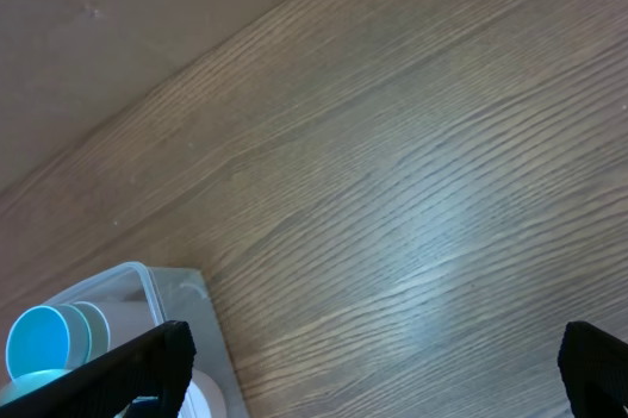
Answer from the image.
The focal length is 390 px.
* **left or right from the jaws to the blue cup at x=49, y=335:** left
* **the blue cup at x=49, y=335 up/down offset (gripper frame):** down 19.4 cm
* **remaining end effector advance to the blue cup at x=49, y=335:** 20.3 cm
